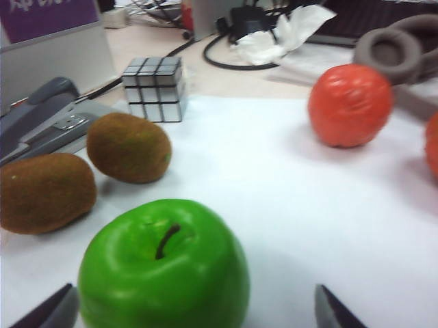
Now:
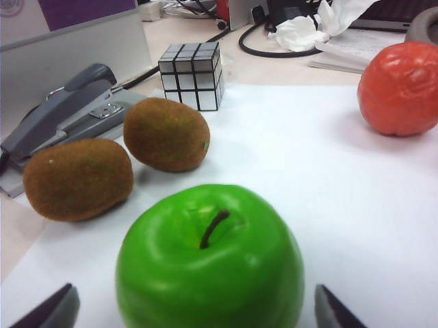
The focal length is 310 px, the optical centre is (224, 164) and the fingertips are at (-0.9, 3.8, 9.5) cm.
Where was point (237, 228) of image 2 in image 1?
[188, 240]
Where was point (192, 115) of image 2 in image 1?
[154, 130]
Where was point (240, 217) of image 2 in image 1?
[191, 230]
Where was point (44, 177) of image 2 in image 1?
[6, 193]
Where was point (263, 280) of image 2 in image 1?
[208, 285]
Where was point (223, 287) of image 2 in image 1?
[173, 293]
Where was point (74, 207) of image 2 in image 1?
[37, 220]
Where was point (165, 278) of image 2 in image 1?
[122, 287]
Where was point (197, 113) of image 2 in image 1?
[159, 127]
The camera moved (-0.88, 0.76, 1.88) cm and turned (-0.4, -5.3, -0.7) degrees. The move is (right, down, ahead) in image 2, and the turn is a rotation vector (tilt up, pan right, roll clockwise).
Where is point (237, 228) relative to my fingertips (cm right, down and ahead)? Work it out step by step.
Match in image 1: (188, 240)
Lens distortion: small
Corrected for the turn = (188, 240) rotated by (0.4, 5.3, 0.7) degrees = (216, 237)
Disparity in x = 216 - 237 = -21 px
Pixels from centre = 216 - 224 = -8 px
Depth = (focal length * move right - pixels from centre * move ahead) / disparity = (310 * (-0.88) - (-8) * 1.88) / (-21) = (-272.8 - (-15.04)) / (-21) = -257.76 / (-21) = 12.3 cm
Right of the camera = (x - centre x) * depth / focal length = (237 - 224) * 12.3 / 310 = 0.5 cm
Down from the camera = (y - centre y) * depth / focal length = (228 - 164) * 12.3 / 310 = 2.5 cm
From the fingertips = (right, down, depth) - fingertips = (0.5, 2.5, 12.3) - (-0.9, 3.8, 9.5) = (1.4, -1.3, 2.8) cm
Is that point where the fingertips would close? no
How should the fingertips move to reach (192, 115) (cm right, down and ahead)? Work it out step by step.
Match in image 1: (154, 130)
Lens distortion: small
Corrected for the turn = (154, 130) rotated by (0.4, 5.3, 0.7) degrees = (184, 128)
Disparity in y = 128 - 115 = 13 px
Pixels from centre = 128 - 164 = -36 px
Depth = (focal length * move down - pixels from centre * move ahead) / disparity = (310 * 0.76 - (-36) * 1.88) / 13 = (235.6 - (-67.68)) / 13 = 303.28 / 13 = 23.3 cm
Right of the camera = (x - centre x) * depth / focal length = (192 - 224) * 23.3 / 310 = -2.4 cm
Down from the camera = (y - centre y) * depth / focal length = (115 - 164) * 23.3 / 310 = -3.7 cm
From the fingertips = (right, down, depth) - fingertips = (-2.4, -3.7, 23.3) - (-0.9, 3.8, 9.5) = (-1.5, -7.5, 13.8) cm
Is that point where the fingertips would close? no
